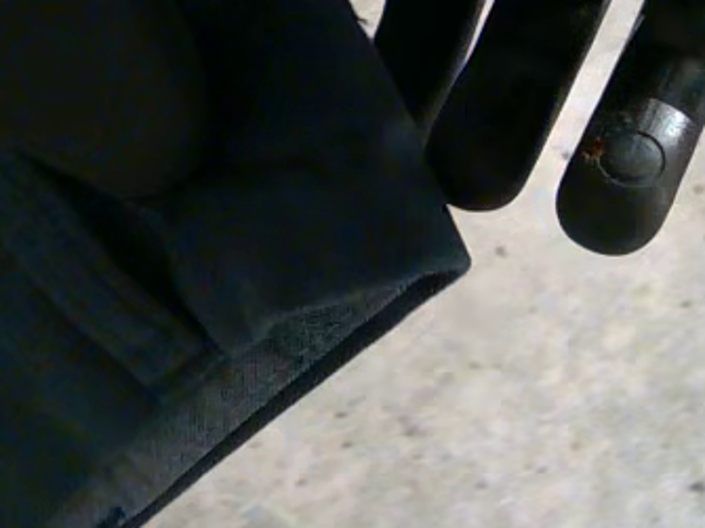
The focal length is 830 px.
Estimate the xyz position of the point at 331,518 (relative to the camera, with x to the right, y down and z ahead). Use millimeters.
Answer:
(-13, 164, 541)

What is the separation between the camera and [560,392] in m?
0.621

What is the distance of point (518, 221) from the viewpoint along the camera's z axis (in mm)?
669

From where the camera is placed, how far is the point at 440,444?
580mm

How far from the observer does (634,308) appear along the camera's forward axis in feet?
2.188

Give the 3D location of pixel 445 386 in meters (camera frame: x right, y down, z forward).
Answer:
(0.066, 0.087, 0.597)

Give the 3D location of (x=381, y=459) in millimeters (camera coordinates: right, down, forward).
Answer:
(20, 131, 565)

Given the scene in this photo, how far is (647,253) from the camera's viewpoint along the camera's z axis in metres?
0.693

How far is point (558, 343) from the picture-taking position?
0.635 m

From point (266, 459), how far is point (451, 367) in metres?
0.150

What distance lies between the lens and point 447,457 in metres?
0.578

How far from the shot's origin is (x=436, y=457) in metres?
0.576

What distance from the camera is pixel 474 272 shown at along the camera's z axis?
25.16 inches

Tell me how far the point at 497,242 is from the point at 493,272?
2.7 cm
